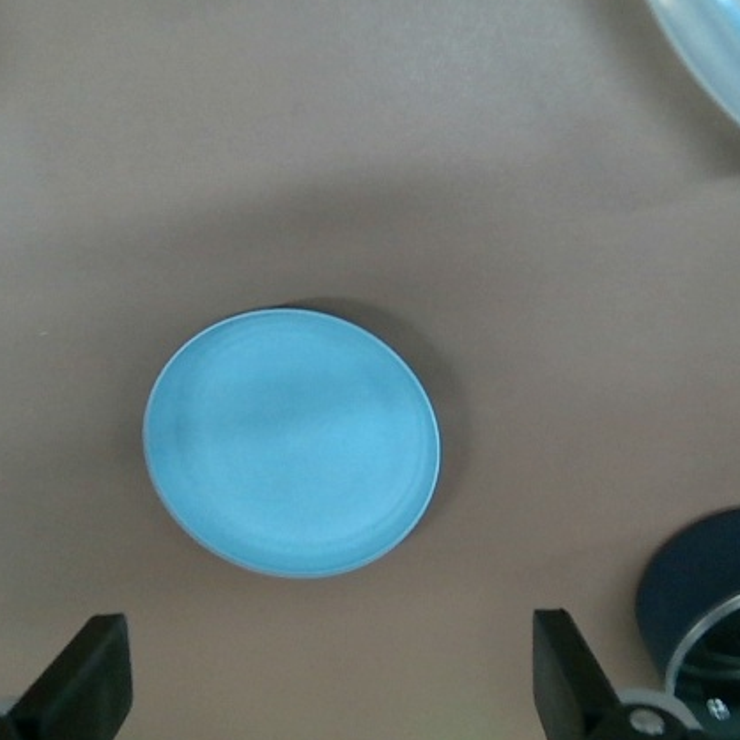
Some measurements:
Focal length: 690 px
Hey, how wide's the blue plate? [inches]
approx. 8.0 inches
